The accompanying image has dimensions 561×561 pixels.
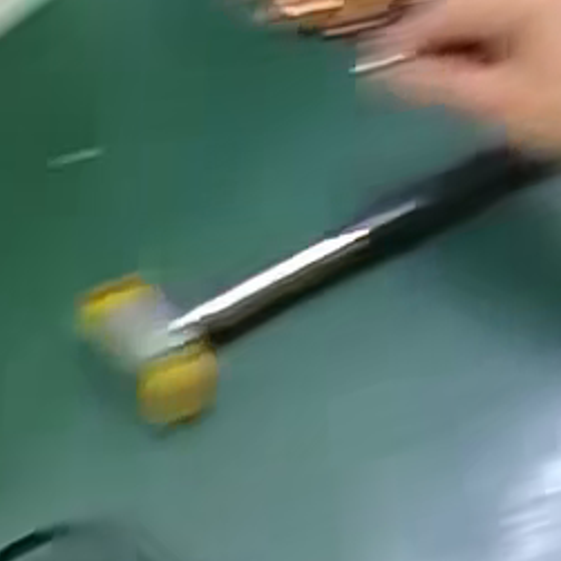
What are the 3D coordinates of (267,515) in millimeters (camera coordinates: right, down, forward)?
(-5, 98, 542)

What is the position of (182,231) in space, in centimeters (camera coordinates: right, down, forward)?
(-4.7, -2.4, 62.6)

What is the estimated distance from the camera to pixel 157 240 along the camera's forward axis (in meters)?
0.628

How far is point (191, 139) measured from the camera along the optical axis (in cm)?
63.5

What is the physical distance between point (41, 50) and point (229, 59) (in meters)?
0.093

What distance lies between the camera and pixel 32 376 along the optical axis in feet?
1.940

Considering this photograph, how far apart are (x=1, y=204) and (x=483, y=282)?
0.228 meters

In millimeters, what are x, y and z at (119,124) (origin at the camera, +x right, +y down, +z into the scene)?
(-77, -75, 628)

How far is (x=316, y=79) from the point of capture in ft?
2.134

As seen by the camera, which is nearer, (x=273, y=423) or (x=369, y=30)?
(x=273, y=423)

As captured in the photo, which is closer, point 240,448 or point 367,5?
point 240,448

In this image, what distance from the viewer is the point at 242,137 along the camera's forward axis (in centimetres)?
64.2

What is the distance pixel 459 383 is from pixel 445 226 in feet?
0.226

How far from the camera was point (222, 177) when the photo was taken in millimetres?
636

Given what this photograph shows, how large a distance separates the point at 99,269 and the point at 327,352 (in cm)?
13.8

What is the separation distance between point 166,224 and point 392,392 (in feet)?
0.482

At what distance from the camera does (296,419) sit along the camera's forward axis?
1.775 ft

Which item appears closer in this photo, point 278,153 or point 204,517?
point 204,517

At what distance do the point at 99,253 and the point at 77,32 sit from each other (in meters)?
0.119

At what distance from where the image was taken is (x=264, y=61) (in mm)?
652

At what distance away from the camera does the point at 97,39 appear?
0.661 m
